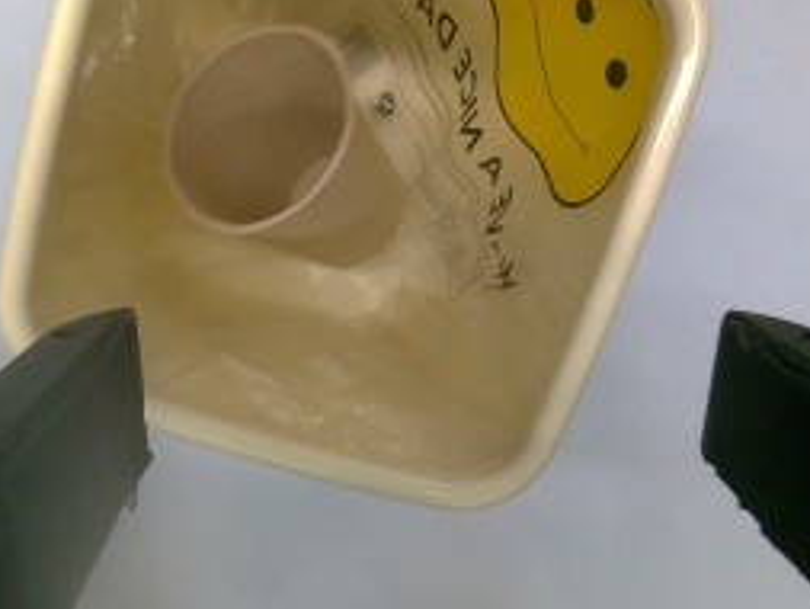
Q1. Does the cup at (283, 177) fit in 10 centimetres of space side to side?
A1. yep

